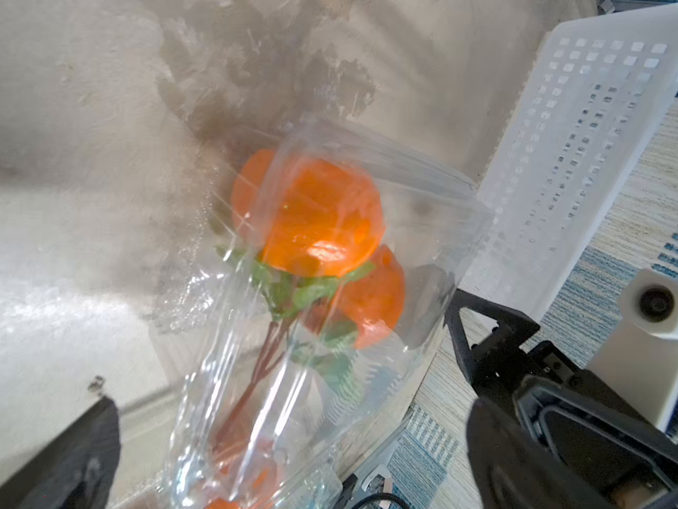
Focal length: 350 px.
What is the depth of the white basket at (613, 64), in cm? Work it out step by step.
Real span ≈ 11.6 cm
Opposite edges: (522, 92), (639, 156)
Span in the image = sqrt((639 - 522)^2 + (156 - 92)^2) = 133 px
Distance from the camera = focal length * real span / span in the image = 350 * 11.6 / 133 = 30.5 cm
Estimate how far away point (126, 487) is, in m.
0.20
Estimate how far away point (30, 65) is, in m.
0.10
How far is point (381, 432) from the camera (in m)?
0.61
